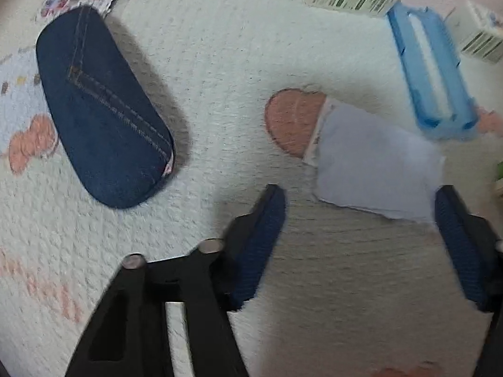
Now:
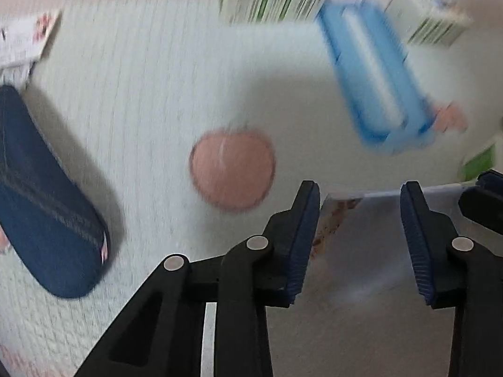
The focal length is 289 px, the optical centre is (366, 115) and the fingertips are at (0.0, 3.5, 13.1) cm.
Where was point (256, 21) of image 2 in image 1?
[335, 6]
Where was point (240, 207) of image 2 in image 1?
[305, 156]
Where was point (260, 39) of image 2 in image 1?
[336, 22]
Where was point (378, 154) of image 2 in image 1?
[429, 137]
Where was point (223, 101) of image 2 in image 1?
[300, 67]
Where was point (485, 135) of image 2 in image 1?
out of view
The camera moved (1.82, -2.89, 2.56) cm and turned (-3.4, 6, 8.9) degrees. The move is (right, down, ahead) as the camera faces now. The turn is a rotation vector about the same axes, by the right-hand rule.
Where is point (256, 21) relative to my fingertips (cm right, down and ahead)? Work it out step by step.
In image 1: (335, 6)
Lens distortion: too large to triangulate
Estimated depth ≈ 20.8 cm
Right of the camera ≈ -8.7 cm
Down from the camera ≈ -7.4 cm
Offset = (right, down, depth) - fingertips = (-8.7, -7.4, 20.8) - (0.0, 3.5, 13.1) = (-8.7, -10.9, 7.7) cm
If I closed now, would that point be between the fingertips? no
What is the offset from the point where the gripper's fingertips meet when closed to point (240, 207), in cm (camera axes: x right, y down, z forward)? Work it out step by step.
In image 1: (305, 156)
Lens distortion: too large to triangulate
Estimated depth ≈ 14.2 cm
Right of the camera ≈ -6.9 cm
Down from the camera ≈ 5.0 cm
Offset = (right, down, depth) - fingertips = (-6.9, 5.0, 14.2) - (0.0, 3.5, 13.1) = (-6.9, 1.5, 1.1) cm
If I closed now, would that point be between the fingertips? no
